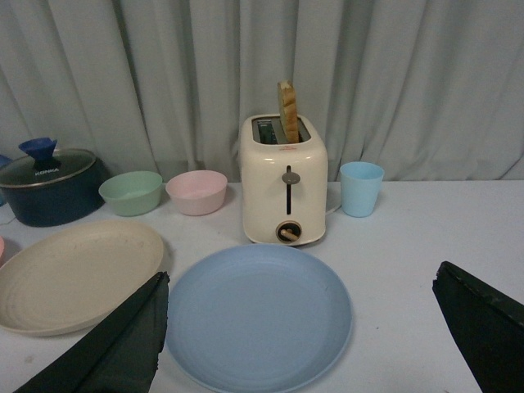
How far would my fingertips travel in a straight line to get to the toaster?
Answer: roughly 37.4 cm
